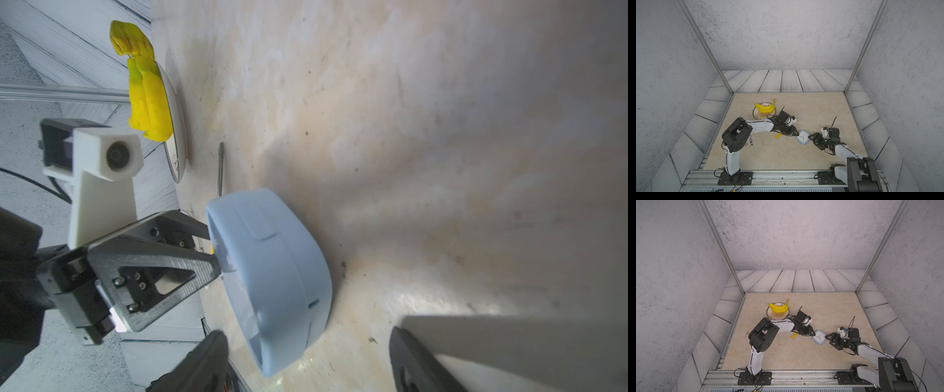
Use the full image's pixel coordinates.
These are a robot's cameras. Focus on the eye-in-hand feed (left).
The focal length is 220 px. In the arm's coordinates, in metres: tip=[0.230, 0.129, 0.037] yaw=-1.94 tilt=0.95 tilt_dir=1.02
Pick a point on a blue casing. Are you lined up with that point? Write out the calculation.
Blue casing: at (278, 271)
Where the gripper would land if it went straight down: (357, 303)
Error right in the picture ≈ -0.019 m
Error up in the picture ≈ 0.021 m
Picture right, in the arm's axes = (cos(yaw), sin(yaw)) = (cos(-1.94), sin(-1.94)) = (-0.361, -0.933)
Picture up, in the arm's axes = (-sin(yaw), cos(yaw)) = (0.933, -0.361)
Move = error right × picture right + error up × picture up = -0.019 × (-0.361, -0.933) + 0.021 × (0.933, -0.361) = (0.026, 0.010) m
New position = tip + move = (0.230, 0.129) + (0.026, 0.010) = (0.256, 0.139) m
Length of the move = √(0.026² + 0.010²) = 0.028 m
Lined up (within 0.02 m)? 0.028 ≥ 0.02, so no
